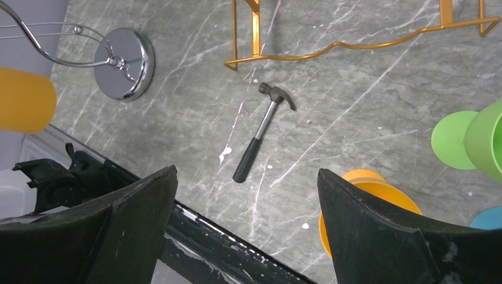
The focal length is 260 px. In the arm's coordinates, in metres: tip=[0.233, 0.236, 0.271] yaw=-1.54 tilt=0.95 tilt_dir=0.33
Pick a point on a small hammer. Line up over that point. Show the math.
Small hammer: at (277, 94)
Going straight down, the gripper lands at: (318, 156)
Gap right in the image ≈ -0.058 m
Gap up in the image ≈ 0.094 m
Image right, in the arm's axes = (cos(yaw), sin(yaw)) = (cos(-1.54), sin(-1.54)) = (0.031, -1.000)
Image up, in the arm's axes = (-sin(yaw), cos(yaw)) = (1.000, 0.031)
Move = gap right · image right + gap up · image up = -0.058 · (0.031, -1.000) + 0.094 · (1.000, 0.031) = (0.092, 0.061) m
New position = tip + move = (0.233, 0.236) + (0.092, 0.061) = (0.325, 0.297) m
Length of the move = √(0.092² + 0.061²) = 0.110 m
Already lined up (within 0.02 m)? 0.110 ≥ 0.02, so no
